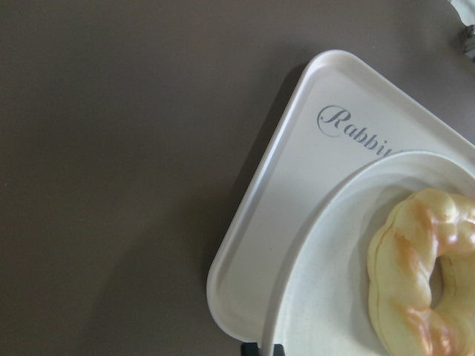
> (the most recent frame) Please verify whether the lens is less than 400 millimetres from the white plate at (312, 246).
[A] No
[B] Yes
B
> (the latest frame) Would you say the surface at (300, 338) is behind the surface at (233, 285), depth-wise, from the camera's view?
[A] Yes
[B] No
B
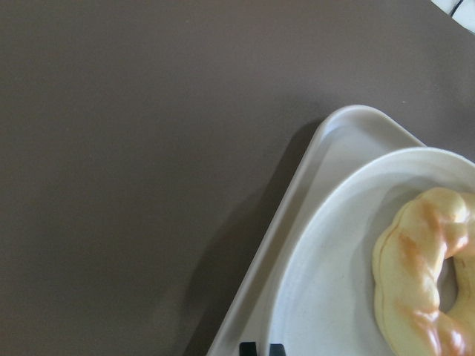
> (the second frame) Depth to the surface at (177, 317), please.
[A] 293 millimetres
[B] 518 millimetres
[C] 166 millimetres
C
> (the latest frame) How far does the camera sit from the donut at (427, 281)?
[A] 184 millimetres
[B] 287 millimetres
A
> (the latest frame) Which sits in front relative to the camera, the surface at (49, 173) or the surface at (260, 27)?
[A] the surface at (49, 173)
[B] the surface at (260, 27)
A
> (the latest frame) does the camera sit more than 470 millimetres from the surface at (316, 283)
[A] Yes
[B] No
B
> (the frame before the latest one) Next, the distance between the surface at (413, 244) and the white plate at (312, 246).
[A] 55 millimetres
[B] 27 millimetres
A
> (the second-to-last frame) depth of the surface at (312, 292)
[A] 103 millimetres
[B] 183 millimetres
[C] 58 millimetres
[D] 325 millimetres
B
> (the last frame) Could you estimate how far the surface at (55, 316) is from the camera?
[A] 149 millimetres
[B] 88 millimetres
A
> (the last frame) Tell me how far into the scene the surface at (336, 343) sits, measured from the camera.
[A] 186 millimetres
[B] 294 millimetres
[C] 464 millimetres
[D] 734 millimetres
A
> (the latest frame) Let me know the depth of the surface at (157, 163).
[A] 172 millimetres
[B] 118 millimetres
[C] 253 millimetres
A
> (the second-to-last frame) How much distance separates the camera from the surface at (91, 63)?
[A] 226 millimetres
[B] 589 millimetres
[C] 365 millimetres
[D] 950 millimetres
A
